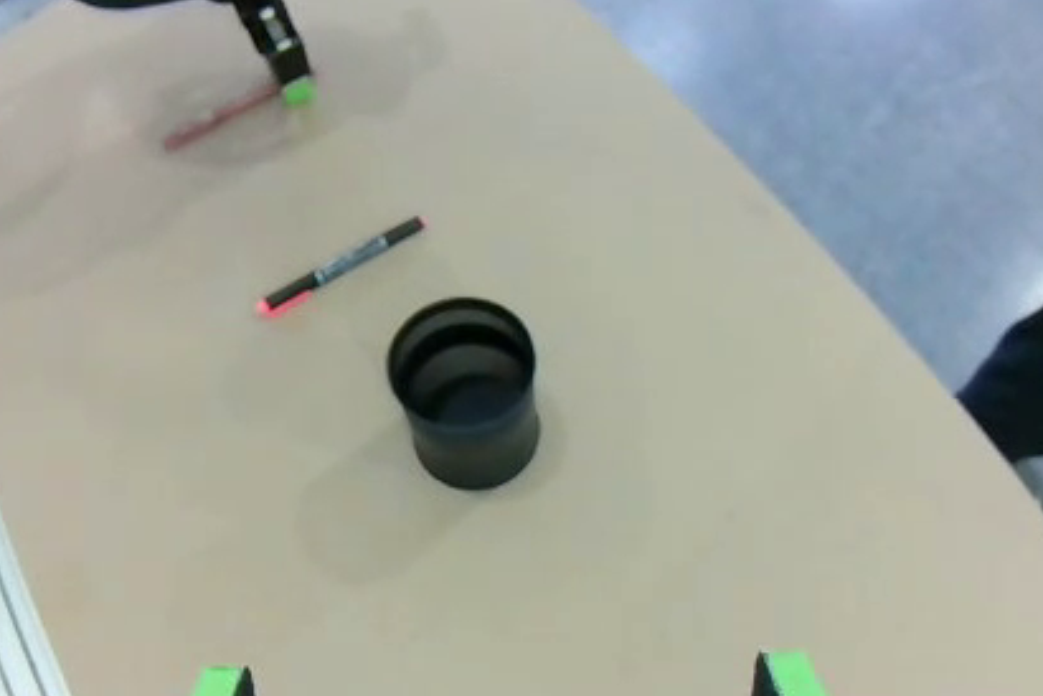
the pen holder at pixel 465,354 camera distance (centimeters): 55.6
the pen holder at pixel 465,354 tip-to-tip length (centimeters): 11.7
the pen holder at pixel 465,354 breadth (centimeters): 7.9
